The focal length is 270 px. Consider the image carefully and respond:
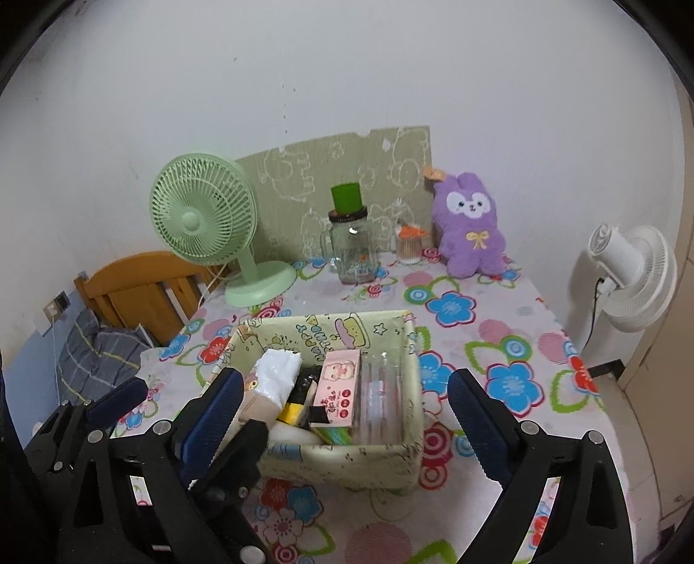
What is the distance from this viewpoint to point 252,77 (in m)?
0.413

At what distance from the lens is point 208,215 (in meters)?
0.376

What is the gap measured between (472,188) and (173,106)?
0.741 metres

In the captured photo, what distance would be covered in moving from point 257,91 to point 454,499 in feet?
2.449

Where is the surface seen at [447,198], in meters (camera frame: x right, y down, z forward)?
(0.200, -0.193, 0.470)

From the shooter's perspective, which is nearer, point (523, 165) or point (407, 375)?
point (407, 375)

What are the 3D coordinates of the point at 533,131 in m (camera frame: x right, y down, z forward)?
(0.428, -0.377, 0.403)

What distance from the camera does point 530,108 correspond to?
37.3 centimetres

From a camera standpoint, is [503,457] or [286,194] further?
[286,194]

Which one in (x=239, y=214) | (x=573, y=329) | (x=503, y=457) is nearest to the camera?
(x=503, y=457)

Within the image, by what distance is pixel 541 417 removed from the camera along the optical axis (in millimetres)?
215

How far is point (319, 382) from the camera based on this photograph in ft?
0.854

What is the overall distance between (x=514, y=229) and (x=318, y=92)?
54.9 cm

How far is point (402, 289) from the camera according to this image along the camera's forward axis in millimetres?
478

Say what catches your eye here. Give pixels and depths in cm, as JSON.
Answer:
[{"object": "purple plush toy", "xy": [471, 226], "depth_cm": 44.2}, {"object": "pale yellow cartoon-print fabric basket", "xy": [347, 462], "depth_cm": 15.6}]

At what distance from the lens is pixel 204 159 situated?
13.21 inches

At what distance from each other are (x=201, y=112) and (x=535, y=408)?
834 mm

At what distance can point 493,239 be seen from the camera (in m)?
0.439
